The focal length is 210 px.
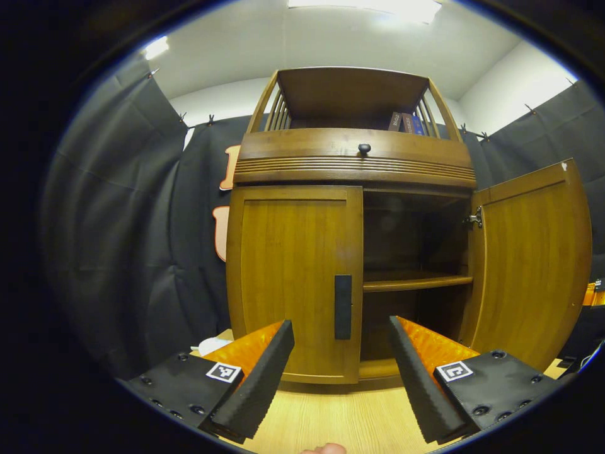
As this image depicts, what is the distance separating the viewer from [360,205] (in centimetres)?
38.5

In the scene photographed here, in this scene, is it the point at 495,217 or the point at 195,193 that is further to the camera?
the point at 195,193

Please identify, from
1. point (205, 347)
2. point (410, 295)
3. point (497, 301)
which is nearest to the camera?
point (497, 301)

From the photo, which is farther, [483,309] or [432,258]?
[432,258]

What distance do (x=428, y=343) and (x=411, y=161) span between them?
41.2cm

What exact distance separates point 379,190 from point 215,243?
862 millimetres

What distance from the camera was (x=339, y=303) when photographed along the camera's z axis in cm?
33.3

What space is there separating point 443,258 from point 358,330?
37.2cm

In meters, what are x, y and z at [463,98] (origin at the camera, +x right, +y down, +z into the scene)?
(1.693, -1.720, 1.252)

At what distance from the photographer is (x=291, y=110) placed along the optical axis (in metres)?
0.850

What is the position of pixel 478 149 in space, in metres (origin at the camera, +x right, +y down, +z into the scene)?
(1.098, -0.596, 0.840)

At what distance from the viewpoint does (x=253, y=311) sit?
38.6 cm

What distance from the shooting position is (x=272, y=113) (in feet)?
2.032

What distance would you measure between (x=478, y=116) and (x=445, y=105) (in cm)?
170.1

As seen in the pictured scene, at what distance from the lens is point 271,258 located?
39.6 cm

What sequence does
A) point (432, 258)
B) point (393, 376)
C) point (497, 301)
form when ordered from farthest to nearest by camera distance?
point (432, 258)
point (393, 376)
point (497, 301)

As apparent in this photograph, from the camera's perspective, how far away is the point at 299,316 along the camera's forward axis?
1.216 ft

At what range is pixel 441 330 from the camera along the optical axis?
434 mm

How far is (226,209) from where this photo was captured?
96.4cm

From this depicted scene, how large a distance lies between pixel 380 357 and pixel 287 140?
0.714m

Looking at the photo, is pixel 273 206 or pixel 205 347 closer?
pixel 273 206

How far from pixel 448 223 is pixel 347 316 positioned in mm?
421

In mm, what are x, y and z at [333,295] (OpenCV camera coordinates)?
(57, 151, 367)
